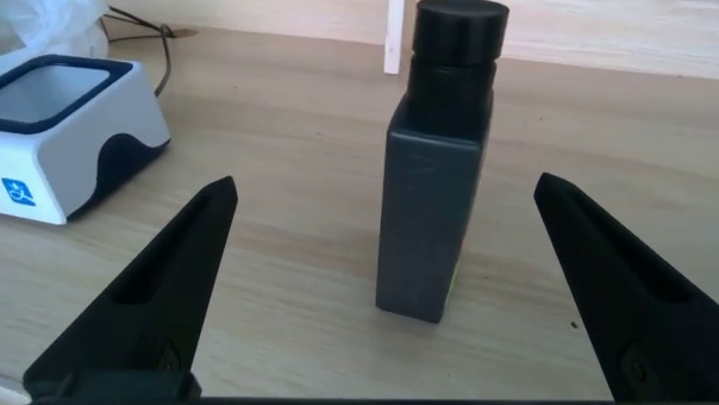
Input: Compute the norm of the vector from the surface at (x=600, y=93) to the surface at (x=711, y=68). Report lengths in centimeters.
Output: My estimate is 15 centimeters.
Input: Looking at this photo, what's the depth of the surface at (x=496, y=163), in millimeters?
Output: Estimated at 303 millimeters.
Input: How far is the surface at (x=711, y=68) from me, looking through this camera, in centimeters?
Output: The camera is 43 centimeters from the surface at (x=711, y=68).
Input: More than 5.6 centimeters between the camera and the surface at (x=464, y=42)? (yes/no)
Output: yes
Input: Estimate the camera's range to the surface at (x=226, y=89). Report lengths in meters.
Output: I'd estimate 0.42 meters.
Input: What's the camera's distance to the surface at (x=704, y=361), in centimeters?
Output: About 6 centimeters.
